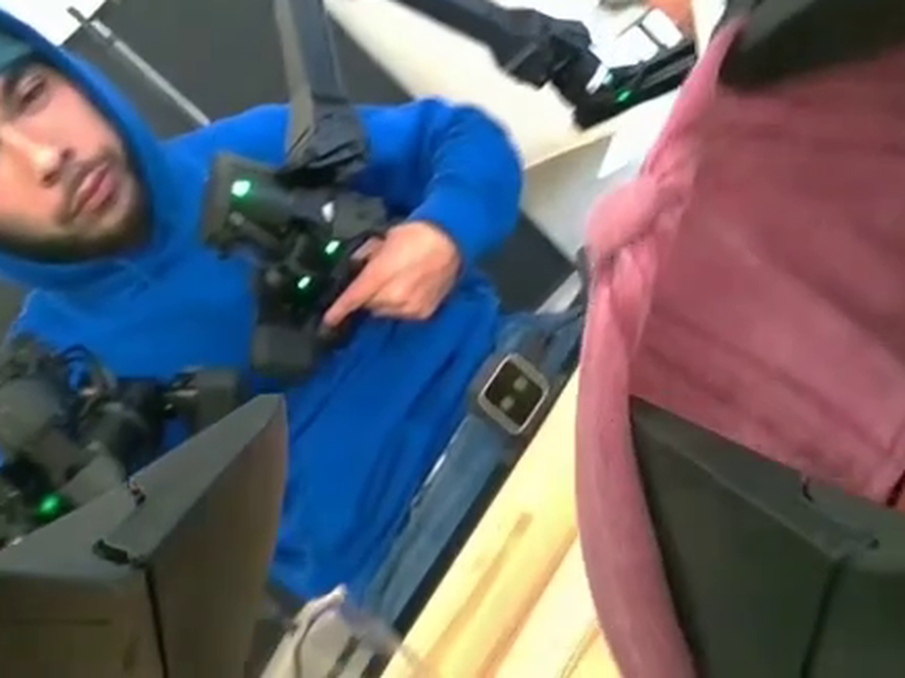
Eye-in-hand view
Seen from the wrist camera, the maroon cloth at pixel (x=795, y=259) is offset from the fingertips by 0.074 metres right.
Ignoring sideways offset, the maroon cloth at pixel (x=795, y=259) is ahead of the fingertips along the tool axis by 0.039 metres.
